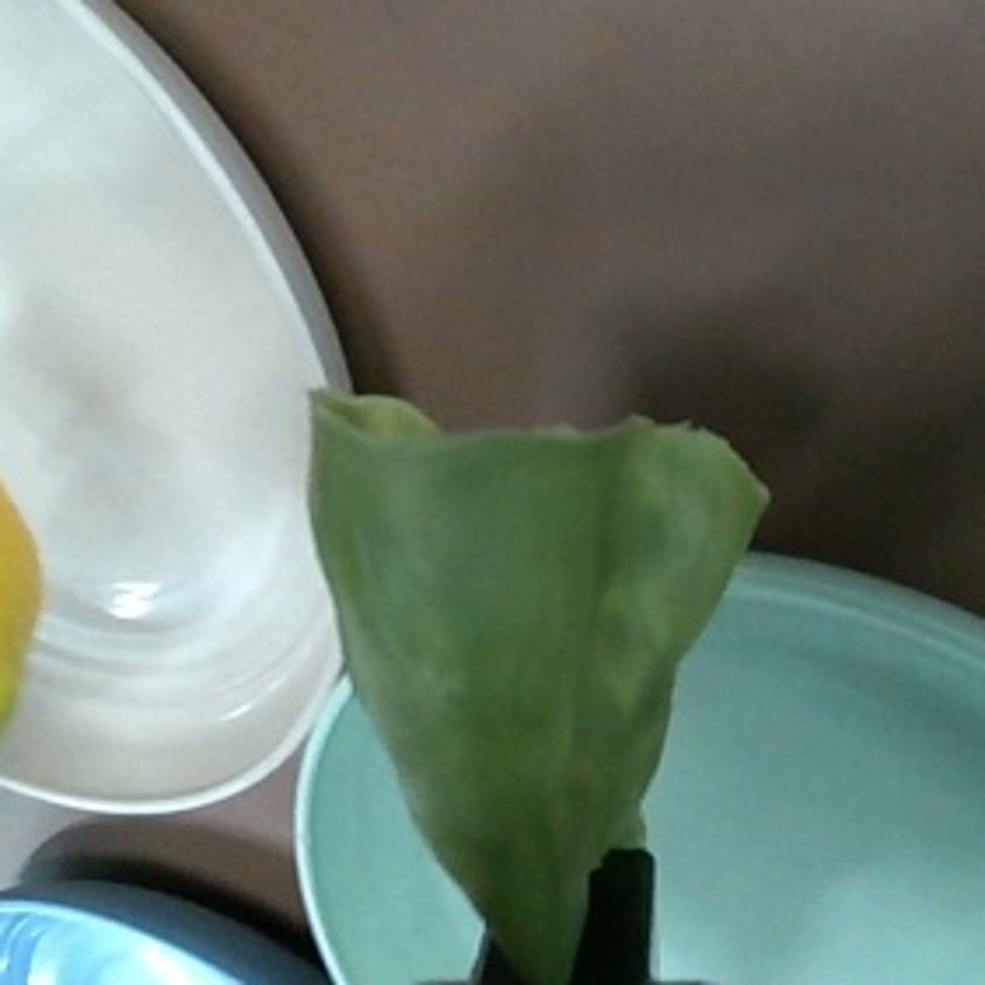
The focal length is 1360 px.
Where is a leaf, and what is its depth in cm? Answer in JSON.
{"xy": [525, 578], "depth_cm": 13.8}
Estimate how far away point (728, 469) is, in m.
0.15
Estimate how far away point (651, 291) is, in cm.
20.8
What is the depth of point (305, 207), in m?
0.23
